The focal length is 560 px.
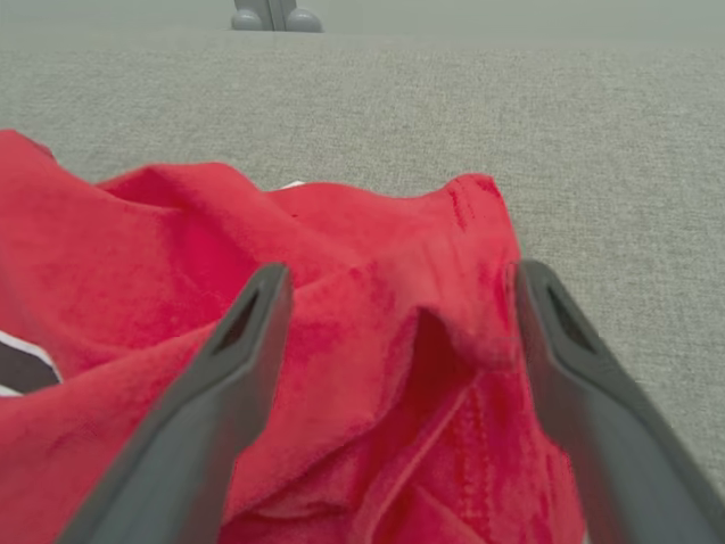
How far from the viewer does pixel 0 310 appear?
0.542ft

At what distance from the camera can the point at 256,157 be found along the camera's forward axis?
0.23 metres

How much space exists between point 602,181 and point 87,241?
0.594 feet

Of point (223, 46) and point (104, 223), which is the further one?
point (223, 46)

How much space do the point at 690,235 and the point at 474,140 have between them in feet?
0.30

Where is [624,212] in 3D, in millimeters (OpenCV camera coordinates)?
(96, -22, 202)

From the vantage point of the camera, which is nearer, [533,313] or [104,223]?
[533,313]

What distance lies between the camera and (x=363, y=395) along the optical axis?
0.400 ft

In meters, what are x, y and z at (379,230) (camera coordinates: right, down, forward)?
(0.005, -0.013, 0.175)

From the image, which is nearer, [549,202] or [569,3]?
[549,202]

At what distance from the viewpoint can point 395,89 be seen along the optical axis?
0.888 feet

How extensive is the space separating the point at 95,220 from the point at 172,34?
225 mm

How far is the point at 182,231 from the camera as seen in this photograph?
0.17m

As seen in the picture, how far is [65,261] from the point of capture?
0.15 meters

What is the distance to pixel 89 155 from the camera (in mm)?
241

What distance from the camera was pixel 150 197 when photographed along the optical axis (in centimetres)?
17.2

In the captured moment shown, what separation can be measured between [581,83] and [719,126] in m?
0.07
